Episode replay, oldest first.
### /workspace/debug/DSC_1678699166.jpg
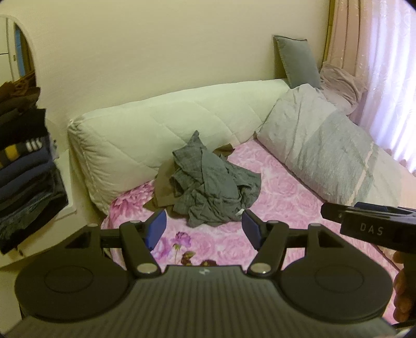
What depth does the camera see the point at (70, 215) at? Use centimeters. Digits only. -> 50.4
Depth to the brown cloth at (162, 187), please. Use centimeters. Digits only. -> 66.1
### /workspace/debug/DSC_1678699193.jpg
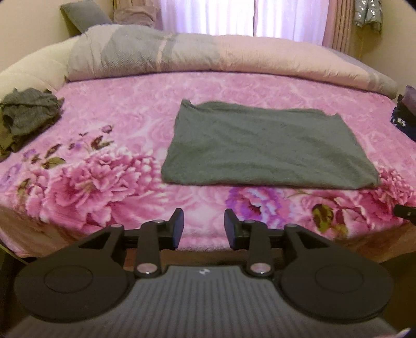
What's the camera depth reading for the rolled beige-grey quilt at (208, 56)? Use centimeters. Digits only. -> 72.1
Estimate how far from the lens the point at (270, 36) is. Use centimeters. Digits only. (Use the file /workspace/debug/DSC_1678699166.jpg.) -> 99.2
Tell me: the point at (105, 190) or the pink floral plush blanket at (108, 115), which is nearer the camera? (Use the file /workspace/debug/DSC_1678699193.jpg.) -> point at (105, 190)
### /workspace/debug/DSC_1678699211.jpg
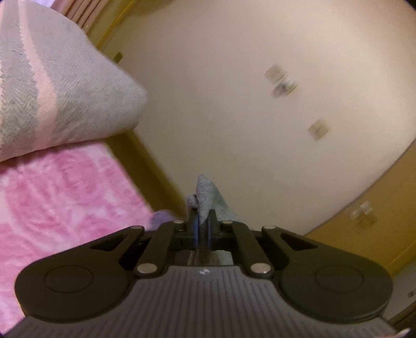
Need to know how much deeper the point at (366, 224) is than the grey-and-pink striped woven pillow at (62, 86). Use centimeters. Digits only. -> 57.0
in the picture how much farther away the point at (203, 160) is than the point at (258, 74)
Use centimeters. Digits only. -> 25.8
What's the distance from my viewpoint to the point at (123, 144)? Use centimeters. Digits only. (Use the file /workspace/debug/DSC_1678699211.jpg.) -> 140.2
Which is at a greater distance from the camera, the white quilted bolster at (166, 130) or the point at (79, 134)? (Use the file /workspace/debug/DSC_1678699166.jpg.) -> white quilted bolster at (166, 130)
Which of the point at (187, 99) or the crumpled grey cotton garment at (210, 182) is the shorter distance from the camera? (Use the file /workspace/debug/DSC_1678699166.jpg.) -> crumpled grey cotton garment at (210, 182)
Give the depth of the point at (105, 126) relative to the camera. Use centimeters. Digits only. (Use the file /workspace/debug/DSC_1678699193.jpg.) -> 47.2
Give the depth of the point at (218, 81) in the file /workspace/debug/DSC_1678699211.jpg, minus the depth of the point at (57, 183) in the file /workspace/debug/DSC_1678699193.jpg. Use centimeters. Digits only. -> 85.9
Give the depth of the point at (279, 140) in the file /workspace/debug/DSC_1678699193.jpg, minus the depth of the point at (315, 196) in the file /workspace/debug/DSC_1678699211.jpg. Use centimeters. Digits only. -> -74.4
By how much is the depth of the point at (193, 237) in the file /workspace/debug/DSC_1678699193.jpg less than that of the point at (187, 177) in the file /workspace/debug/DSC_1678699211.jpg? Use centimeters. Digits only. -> 115.2
